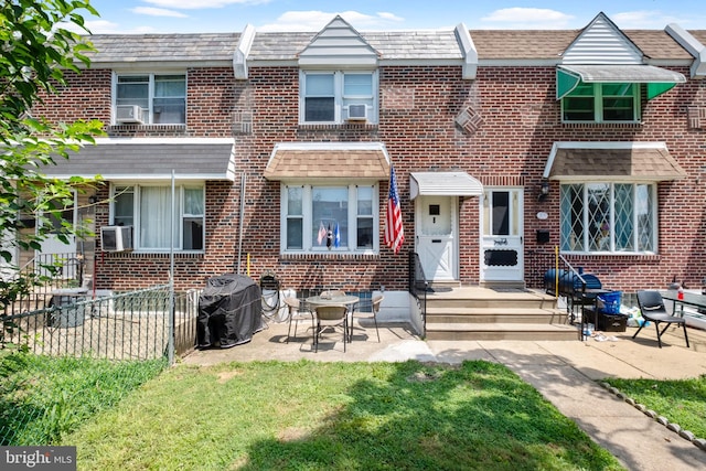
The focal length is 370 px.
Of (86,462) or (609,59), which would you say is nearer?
(86,462)

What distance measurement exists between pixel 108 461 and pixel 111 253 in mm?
7587

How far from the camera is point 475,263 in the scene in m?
9.83

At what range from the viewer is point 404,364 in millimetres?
6195

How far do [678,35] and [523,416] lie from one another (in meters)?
12.0

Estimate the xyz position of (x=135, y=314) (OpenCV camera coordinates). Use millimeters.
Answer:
(-5643, 2057, 9516)

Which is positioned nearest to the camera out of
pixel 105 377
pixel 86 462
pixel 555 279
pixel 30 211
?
pixel 30 211

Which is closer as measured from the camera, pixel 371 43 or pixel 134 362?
pixel 134 362

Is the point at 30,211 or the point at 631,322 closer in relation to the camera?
the point at 30,211

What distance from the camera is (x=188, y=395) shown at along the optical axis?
5031 millimetres

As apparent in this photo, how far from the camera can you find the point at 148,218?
32.6 ft

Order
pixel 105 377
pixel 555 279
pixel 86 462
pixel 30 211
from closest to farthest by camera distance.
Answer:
1. pixel 30 211
2. pixel 86 462
3. pixel 105 377
4. pixel 555 279

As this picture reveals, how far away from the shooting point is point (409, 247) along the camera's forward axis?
32.0ft

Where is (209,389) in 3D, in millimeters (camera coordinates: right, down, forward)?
(-2043, 2192, 5215)

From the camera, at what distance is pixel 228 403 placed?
479 cm

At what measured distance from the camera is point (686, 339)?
728cm

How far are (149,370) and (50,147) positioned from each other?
3.99 metres

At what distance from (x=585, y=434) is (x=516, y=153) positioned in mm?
7491

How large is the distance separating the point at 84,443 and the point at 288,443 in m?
2.16

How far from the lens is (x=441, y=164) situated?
988 cm

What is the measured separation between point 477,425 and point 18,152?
17.0ft

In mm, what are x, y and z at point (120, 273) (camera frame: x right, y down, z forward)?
(-6192, 1000, 9797)

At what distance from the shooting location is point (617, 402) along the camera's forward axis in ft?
16.4
